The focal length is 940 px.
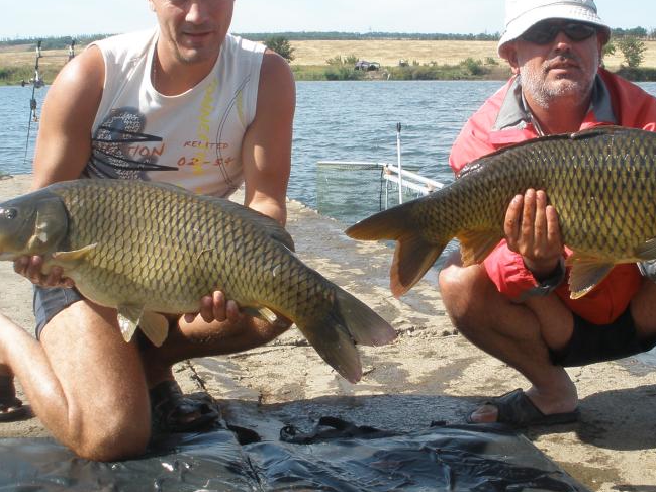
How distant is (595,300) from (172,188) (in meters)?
1.47

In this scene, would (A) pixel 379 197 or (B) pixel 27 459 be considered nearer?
(B) pixel 27 459

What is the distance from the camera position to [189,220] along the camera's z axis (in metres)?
2.60

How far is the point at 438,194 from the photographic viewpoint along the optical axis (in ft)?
9.32

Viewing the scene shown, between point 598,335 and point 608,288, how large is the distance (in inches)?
8.1

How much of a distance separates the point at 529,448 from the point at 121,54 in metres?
1.86

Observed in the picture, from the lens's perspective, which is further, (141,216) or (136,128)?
(136,128)

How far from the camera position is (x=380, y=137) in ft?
72.0

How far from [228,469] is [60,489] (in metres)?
0.44

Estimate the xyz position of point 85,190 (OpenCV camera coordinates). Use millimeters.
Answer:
(-670, -154, 2633)

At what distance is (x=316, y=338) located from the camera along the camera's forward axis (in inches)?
102

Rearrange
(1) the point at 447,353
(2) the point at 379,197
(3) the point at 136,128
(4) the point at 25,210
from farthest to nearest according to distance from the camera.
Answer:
(2) the point at 379,197
(1) the point at 447,353
(3) the point at 136,128
(4) the point at 25,210

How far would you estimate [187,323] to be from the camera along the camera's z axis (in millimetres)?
3194

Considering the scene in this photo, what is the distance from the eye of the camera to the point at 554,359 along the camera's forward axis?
3263 millimetres

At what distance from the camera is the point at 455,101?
37.3 m

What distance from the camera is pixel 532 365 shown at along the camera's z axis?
3.26 m

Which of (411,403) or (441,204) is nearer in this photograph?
(441,204)

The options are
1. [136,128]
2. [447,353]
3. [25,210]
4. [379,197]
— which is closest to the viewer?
[25,210]

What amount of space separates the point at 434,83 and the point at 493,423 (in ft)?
186

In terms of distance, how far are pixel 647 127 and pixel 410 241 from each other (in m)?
0.94

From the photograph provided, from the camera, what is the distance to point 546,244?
2.79 m

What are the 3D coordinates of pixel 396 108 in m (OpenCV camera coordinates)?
(2.44, -4.88, 33.24)

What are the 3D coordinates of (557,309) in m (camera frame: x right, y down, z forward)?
(0.78, 0.22, 3.17)
